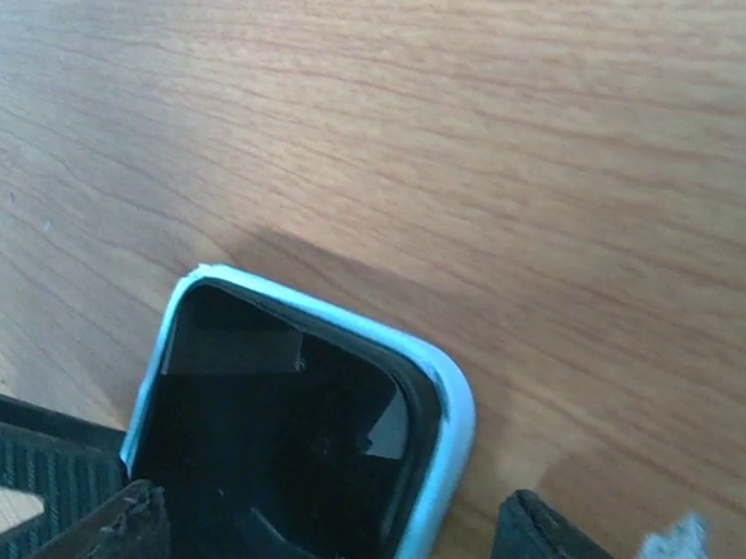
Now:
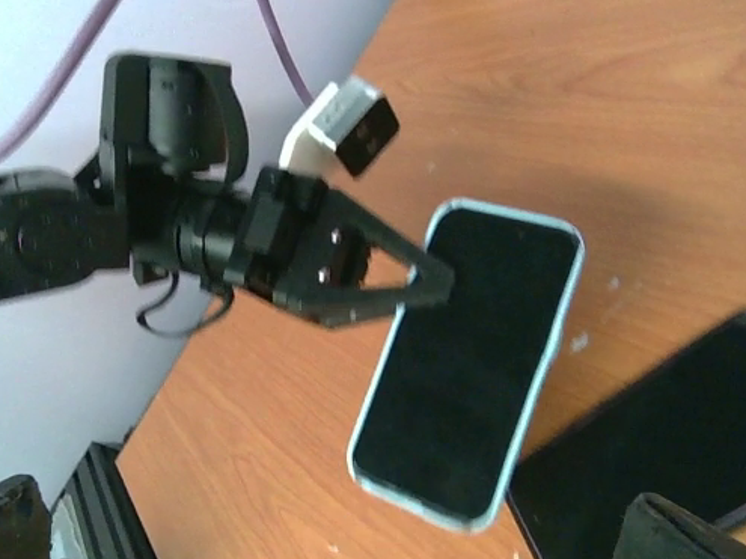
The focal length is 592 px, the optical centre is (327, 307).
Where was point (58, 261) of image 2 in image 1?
moved
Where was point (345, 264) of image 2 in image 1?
moved
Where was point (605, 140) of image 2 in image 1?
out of view
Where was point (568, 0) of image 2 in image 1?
out of view
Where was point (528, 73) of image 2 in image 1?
out of view
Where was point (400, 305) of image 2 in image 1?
moved
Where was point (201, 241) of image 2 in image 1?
out of view
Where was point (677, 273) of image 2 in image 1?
out of view
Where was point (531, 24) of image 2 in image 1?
out of view
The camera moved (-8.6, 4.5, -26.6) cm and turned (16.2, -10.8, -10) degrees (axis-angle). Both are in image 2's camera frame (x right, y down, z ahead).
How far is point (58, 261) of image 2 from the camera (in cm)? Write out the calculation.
In image 1: it moved, so can't triangulate
Estimated depth ~ 31.4 cm
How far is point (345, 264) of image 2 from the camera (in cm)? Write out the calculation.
In image 1: it moved, so can't triangulate
Estimated depth ~ 31.1 cm
